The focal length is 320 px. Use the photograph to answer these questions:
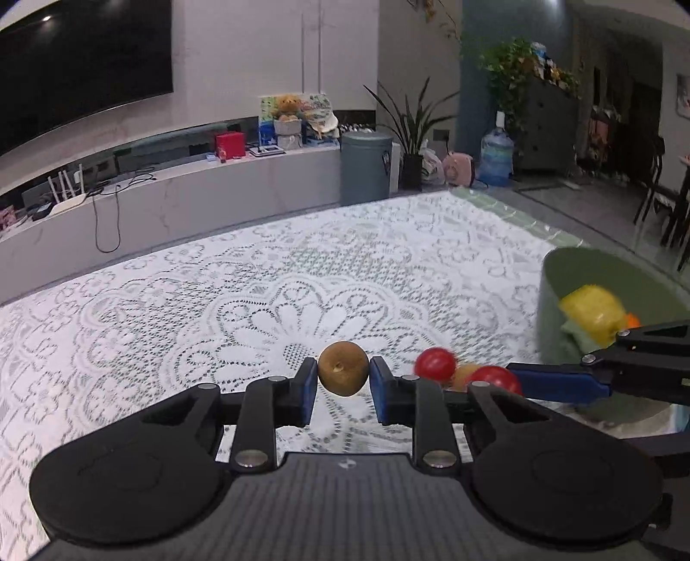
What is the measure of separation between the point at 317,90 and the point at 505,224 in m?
1.514

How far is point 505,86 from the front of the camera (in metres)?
1.981

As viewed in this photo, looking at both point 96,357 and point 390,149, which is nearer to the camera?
point 96,357

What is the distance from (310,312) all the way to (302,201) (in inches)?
53.57

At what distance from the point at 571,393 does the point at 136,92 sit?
5.525 feet

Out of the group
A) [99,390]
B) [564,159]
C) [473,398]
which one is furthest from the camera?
[564,159]

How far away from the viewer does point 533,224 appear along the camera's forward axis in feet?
1.727

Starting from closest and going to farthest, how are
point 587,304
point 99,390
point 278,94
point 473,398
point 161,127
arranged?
point 473,398, point 587,304, point 99,390, point 161,127, point 278,94

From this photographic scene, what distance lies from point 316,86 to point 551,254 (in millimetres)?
1735

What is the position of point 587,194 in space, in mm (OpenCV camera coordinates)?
(2340, -909, 2380)

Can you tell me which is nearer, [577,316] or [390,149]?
[577,316]

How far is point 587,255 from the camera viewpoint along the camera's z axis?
27.3 cm

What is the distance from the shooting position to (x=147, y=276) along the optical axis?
36.4 centimetres

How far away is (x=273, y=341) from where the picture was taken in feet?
0.907

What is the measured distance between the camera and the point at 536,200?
6.522ft

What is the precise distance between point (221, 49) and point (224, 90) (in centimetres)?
22.9

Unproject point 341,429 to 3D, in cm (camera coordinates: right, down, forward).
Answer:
(-0.3, 9.8, 20.8)

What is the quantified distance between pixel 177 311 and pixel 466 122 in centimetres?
254.3

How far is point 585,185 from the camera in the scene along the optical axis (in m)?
2.694

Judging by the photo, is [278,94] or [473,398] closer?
[473,398]

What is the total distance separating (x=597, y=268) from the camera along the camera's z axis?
274 millimetres

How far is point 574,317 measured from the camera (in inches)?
7.21

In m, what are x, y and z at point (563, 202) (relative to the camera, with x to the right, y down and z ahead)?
(1.710, -0.673, 2.049)
